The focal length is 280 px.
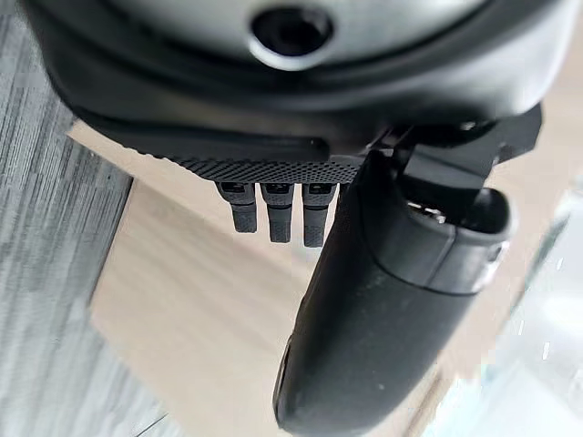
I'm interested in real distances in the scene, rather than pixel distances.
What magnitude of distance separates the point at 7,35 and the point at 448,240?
78.7 centimetres

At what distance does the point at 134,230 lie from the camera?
76.4 cm

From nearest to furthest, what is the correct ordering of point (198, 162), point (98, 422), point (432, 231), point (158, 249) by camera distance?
1. point (432, 231)
2. point (198, 162)
3. point (158, 249)
4. point (98, 422)

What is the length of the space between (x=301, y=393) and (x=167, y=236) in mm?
700

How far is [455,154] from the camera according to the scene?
0.174 feet

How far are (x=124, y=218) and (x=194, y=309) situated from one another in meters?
0.384

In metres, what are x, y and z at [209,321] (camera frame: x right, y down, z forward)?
(-0.205, 0.198, 0.592)

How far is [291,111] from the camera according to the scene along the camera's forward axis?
5.3 centimetres

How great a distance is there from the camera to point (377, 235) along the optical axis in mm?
57

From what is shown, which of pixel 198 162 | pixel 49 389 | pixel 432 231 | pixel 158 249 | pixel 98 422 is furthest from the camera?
pixel 98 422

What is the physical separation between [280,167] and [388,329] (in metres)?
0.059

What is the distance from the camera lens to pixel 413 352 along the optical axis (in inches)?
2.62

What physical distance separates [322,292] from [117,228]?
914 mm

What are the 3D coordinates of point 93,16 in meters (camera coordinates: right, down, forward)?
(-0.032, -0.032, 0.042)

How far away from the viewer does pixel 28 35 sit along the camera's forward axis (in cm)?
50.4

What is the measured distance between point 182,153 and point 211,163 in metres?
0.013

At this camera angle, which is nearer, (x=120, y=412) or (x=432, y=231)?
(x=432, y=231)

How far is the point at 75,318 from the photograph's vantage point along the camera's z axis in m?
0.829

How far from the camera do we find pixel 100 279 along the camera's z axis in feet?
2.697

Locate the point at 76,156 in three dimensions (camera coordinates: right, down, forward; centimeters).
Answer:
(-54.6, -17.4, 66.3)

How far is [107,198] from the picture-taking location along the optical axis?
2.514 ft

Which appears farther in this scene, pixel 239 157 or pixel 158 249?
pixel 158 249

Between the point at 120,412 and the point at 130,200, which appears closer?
the point at 130,200
